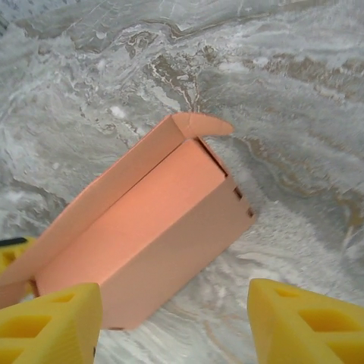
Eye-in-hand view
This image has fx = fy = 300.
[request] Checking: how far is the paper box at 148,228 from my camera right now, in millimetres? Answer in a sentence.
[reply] The paper box at 148,228 sits 178 mm from the camera.
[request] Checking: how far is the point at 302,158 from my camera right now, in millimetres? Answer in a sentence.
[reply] The point at 302,158 sits 266 mm from the camera.
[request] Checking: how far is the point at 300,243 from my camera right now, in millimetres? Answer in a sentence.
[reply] The point at 300,243 sits 239 mm from the camera.
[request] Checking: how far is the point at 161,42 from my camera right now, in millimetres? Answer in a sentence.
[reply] The point at 161,42 sits 409 mm from the camera.
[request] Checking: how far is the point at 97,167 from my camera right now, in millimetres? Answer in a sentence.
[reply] The point at 97,167 sits 369 mm from the camera.
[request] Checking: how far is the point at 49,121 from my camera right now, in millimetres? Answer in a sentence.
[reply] The point at 49,121 sits 453 mm from the camera.
